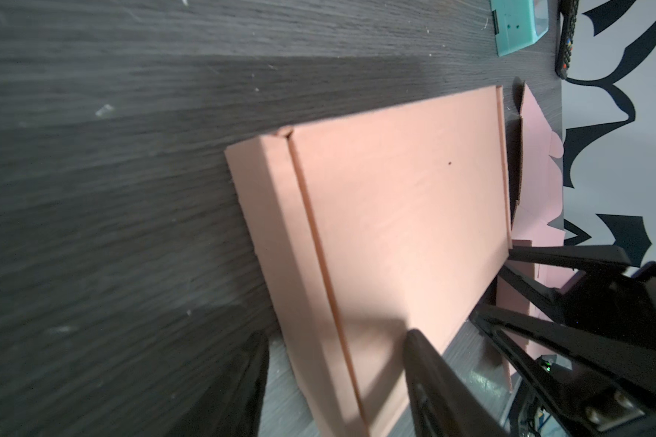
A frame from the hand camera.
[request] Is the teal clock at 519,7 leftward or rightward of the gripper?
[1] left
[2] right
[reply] [2]
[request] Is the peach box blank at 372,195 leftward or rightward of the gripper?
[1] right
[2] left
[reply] [1]
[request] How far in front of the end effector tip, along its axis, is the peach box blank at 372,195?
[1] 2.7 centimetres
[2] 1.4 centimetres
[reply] [2]
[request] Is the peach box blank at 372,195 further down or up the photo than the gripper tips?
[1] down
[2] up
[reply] [2]
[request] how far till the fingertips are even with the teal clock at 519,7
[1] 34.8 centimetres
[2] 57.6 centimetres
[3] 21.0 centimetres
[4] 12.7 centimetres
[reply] [3]
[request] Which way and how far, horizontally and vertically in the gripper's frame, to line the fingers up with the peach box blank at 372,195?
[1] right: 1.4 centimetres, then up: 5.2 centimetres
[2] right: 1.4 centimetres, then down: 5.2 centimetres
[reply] [1]
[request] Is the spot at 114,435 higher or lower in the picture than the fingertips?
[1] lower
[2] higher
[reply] [1]
